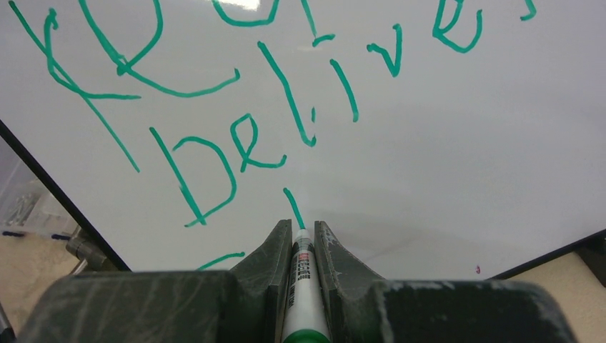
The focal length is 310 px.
Question: Would you say the surface at [223, 221] sits under 10 centimetres away from the camera?
Answer: No.

Question: distance from camera to the surface at [326, 180]?
Answer: 17.0 centimetres.

Question: In this picture, how far from the camera is the surface at [454, 87]?
Answer: 15.5 centimetres.

